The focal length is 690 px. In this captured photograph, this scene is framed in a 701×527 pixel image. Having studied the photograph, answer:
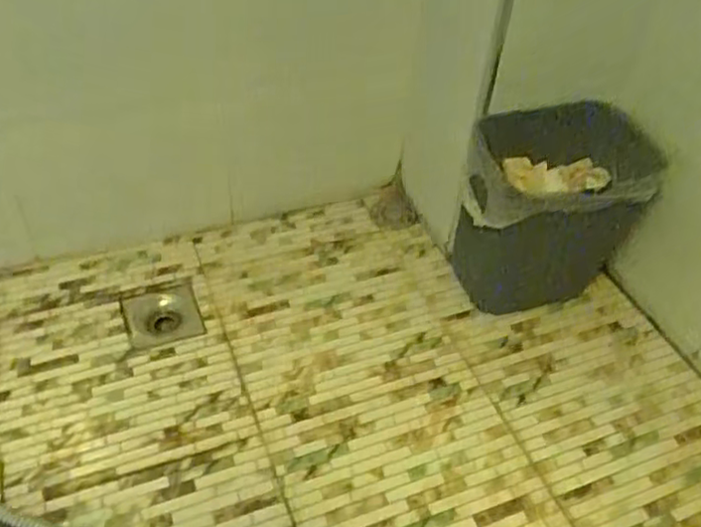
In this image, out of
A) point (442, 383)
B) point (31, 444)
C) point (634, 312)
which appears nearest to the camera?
point (31, 444)

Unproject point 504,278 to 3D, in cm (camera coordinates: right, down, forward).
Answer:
(23.1, 2.3, 103.2)

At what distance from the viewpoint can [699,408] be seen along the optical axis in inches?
36.52

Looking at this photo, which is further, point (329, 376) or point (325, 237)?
point (325, 237)

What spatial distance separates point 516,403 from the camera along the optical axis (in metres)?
0.92

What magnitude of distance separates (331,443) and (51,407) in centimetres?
35.9

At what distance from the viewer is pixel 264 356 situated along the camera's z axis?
949 mm

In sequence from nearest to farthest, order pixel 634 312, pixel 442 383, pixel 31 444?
pixel 31 444, pixel 442 383, pixel 634 312

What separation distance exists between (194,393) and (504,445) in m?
0.41

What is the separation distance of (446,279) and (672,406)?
0.36m

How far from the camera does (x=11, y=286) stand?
103.3cm

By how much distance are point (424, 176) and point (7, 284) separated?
0.68 metres

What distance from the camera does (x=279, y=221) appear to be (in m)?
1.14

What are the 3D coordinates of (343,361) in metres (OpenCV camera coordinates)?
(-0.010, 0.135, 0.954)

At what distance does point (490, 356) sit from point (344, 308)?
0.22m

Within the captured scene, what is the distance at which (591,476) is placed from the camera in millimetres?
846

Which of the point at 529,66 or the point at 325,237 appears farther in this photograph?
the point at 325,237

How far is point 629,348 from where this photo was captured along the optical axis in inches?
39.34

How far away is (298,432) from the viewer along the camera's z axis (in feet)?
2.85

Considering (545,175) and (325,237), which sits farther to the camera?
(325,237)

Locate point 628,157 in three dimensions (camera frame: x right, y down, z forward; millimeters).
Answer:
(401, -153, 994)

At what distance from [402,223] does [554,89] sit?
312 millimetres

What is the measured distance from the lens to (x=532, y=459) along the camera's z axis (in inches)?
33.75
